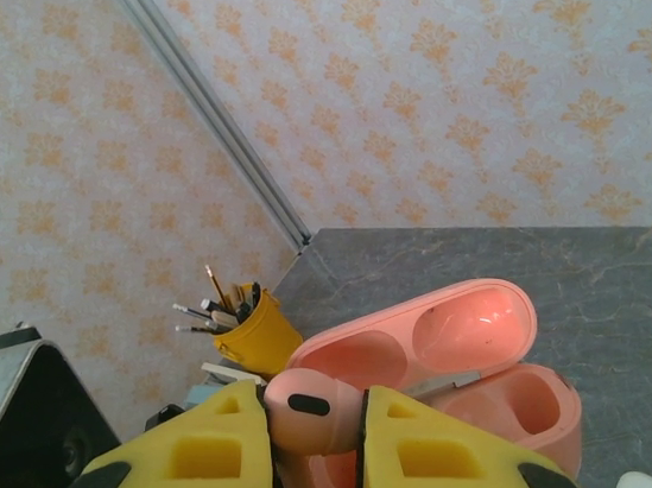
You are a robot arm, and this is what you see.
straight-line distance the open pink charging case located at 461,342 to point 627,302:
474 millimetres.
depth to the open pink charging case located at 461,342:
111 millimetres.
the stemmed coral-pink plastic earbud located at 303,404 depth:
81 millimetres.
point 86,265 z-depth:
689 millimetres.
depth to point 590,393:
439 millimetres.
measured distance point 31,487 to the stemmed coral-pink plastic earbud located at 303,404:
44 millimetres.
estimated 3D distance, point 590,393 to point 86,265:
667 millimetres.
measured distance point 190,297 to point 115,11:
477 millimetres.
